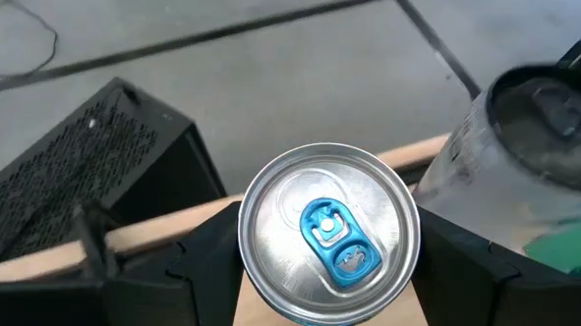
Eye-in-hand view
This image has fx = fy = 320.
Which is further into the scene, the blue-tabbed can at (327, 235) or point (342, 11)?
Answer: point (342, 11)
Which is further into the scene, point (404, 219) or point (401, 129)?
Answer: point (401, 129)
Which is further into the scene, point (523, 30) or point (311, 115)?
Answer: point (523, 30)
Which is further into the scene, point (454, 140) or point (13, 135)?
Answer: point (13, 135)
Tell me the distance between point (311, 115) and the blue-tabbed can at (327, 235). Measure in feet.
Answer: 4.4
